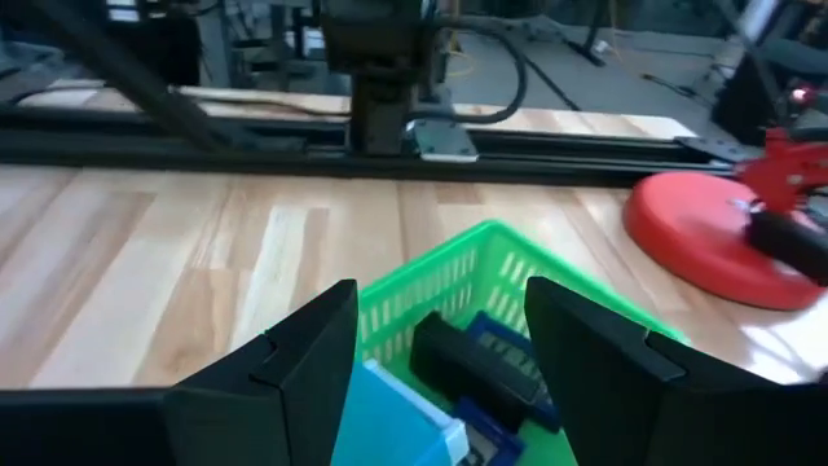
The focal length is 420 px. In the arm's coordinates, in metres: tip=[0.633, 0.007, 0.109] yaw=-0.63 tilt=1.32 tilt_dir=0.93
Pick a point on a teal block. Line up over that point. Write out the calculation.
Teal block: pixel (395, 414)
Spot straight below the gripper: (432, 450)
Error right in the image: about -0.014 m
Error up in the image: about 0.014 m
Image right, in the arm's axes = (cos(yaw), sin(yaw)) = (cos(-0.63), sin(-0.63)) = (0.808, -0.589)
Image up, in the arm's axes = (-sin(yaw), cos(yaw)) = (0.589, 0.808)
Move = error right * image right + error up * image up = -0.014 * (0.808, -0.589) + 0.014 * (0.589, 0.808) = (-0.003, 0.020) m
Goal = tip + move = (0.633, 0.007) + (-0.003, 0.020) = (0.630, 0.027) m
Length of the move = sqrt((-0.003)^2 + 0.020^2) = 0.02022 m
Lined up before the move (within 0.02 m)? 0.02022 >= 0.02, so no
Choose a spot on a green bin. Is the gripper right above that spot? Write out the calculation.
Green bin: pixel (481, 250)
Spot straight below the gripper: (432, 450)
Error right in the image: about 0.031 m
Error up in the image: about 0.110 m
Image right, in the arm's axes = (cos(yaw), sin(yaw)) = (cos(-0.63), sin(-0.63)) = (0.808, -0.589)
Image up, in the arm's axes = (-sin(yaw), cos(yaw)) = (0.589, 0.808)
Move = error right * image right + error up * image up = 0.031 * (0.808, -0.589) + 0.110 * (0.589, 0.808) = (0.090, 0.071) m
Goal = tip + move = (0.633, 0.007) + (0.090, 0.071) = (0.723, 0.078) m
Length of the move = sqrt(0.090^2 + 0.071^2) = 0.115 m
Lined up (within 0.02 m)? 0.115 >= 0.02, so no
